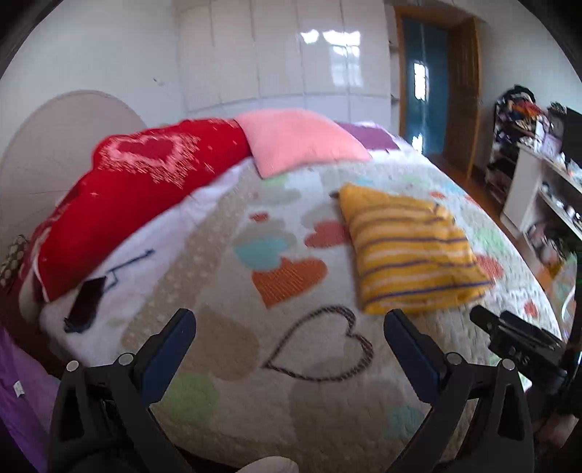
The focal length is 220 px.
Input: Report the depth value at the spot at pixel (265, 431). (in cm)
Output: 17.0
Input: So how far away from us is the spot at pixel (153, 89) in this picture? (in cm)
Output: 133.6
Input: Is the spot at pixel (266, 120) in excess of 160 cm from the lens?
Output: no
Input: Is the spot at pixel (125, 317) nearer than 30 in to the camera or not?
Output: yes
